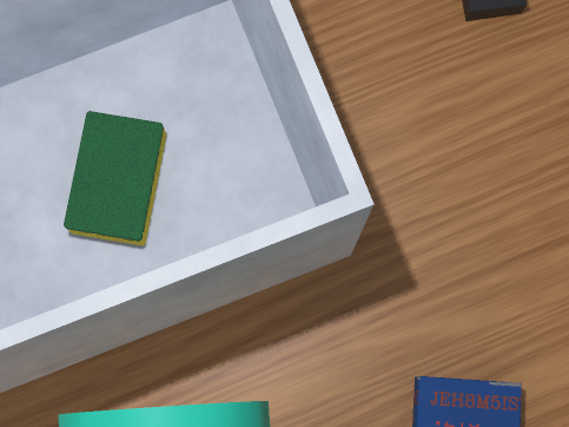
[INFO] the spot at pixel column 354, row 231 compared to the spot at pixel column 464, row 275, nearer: The spot at pixel column 354, row 231
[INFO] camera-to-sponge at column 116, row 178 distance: 859 mm
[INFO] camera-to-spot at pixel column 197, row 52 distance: 913 mm
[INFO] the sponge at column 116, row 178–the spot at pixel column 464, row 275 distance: 302 mm
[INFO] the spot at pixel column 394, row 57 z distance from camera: 916 mm
